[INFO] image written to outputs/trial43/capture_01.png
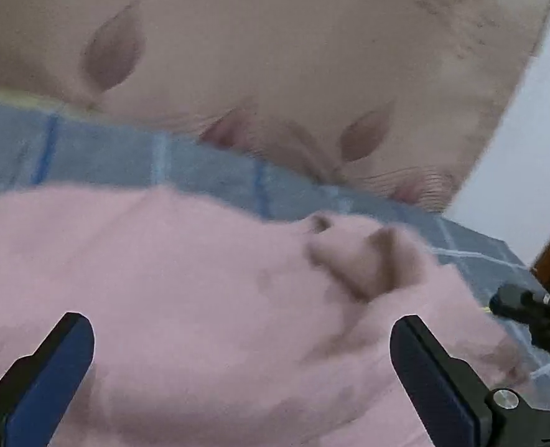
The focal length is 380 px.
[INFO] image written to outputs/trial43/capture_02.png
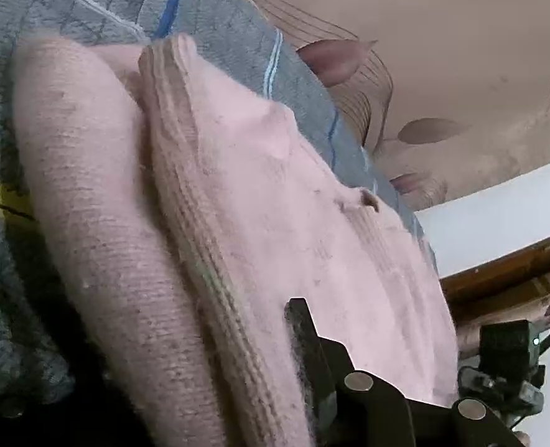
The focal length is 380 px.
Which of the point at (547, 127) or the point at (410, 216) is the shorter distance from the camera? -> Going with the point at (547, 127).
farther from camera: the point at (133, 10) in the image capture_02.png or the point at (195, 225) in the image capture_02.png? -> That's the point at (133, 10) in the image capture_02.png.
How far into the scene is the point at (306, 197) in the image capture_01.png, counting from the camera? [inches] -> The depth is 15 inches.
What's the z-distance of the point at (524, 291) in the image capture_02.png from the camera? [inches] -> 47 inches from the camera.
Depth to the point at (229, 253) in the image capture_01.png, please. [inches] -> Estimated at 10 inches.
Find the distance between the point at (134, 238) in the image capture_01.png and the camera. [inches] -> Maybe 9 inches.
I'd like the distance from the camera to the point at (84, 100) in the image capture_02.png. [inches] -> About 3 inches.
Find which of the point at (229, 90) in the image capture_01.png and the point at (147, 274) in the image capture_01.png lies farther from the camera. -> The point at (229, 90) in the image capture_01.png, by depth.
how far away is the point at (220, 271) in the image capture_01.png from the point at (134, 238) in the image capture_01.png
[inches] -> Around 2 inches, point to point.
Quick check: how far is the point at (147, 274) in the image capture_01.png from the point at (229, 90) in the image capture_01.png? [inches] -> Estimated: 9 inches.
